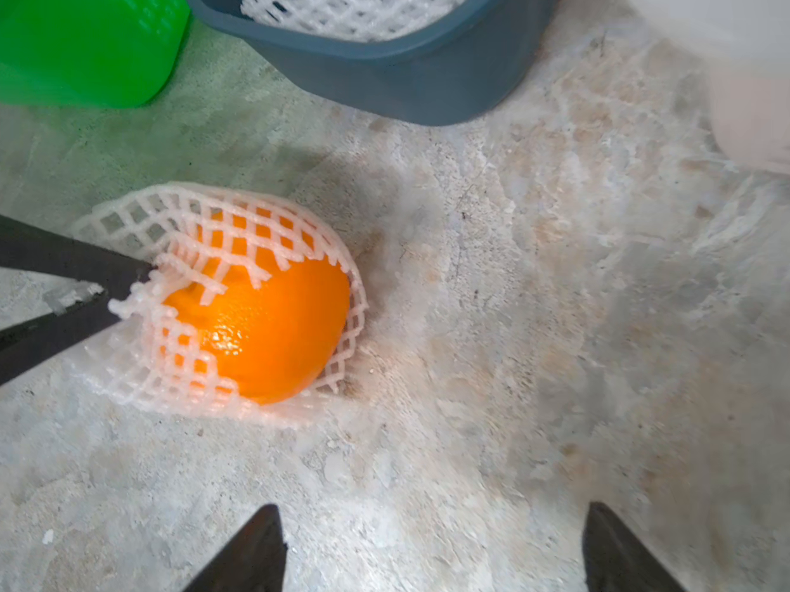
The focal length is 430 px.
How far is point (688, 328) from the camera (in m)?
0.15
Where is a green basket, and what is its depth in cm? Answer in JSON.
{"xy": [38, 11], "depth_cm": 20.9}
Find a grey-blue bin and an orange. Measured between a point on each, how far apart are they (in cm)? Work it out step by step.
Grey-blue bin: at (431, 77), depth ≈ 15.7 cm
Orange: at (271, 328), depth ≈ 15.4 cm
Gap in the image plane ≈ 10.3 cm
Depth gap = 15.7 - 15.4 = 0.3 cm
Total distance = √(gap in the image plane² + depth gap²) = √(10.3² + 0.3²) = 10.3 cm
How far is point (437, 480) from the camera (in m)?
0.17
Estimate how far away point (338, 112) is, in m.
0.23
